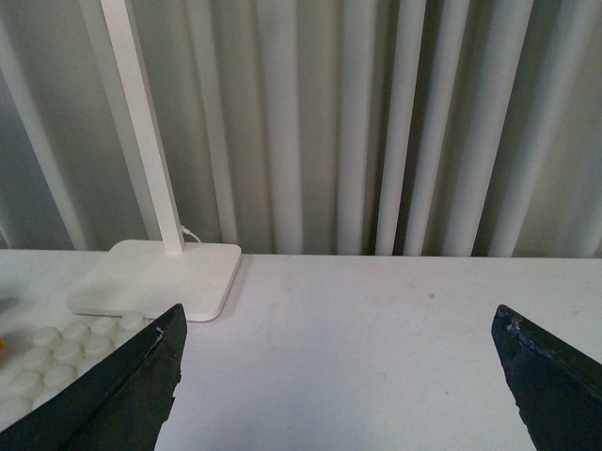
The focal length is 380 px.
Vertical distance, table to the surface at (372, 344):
0.0 cm
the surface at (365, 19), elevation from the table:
33.7 cm
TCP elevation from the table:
26.8 cm
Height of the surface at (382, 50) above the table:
30.1 cm
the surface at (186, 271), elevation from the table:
2.1 cm
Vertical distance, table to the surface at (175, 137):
17.8 cm
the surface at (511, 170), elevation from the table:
14.4 cm
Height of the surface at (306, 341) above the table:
0.0 cm
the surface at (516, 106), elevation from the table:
23.0 cm
